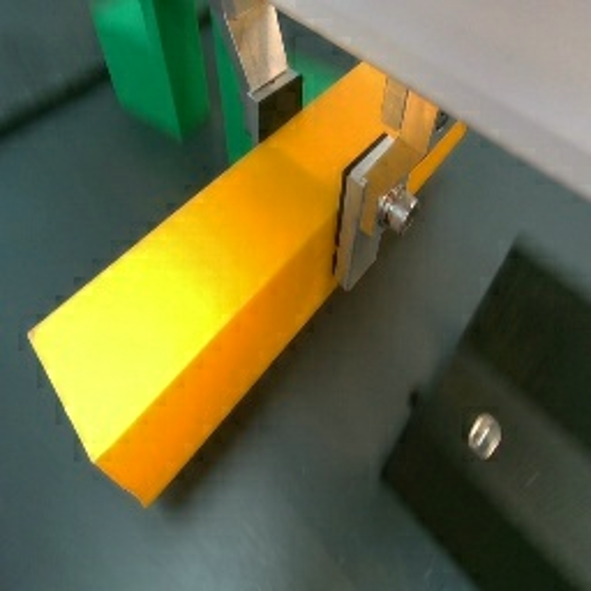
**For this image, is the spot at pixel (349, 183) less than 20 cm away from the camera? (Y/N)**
Y.

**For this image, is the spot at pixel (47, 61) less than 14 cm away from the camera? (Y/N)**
N.

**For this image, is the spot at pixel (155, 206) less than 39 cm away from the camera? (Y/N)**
Y.

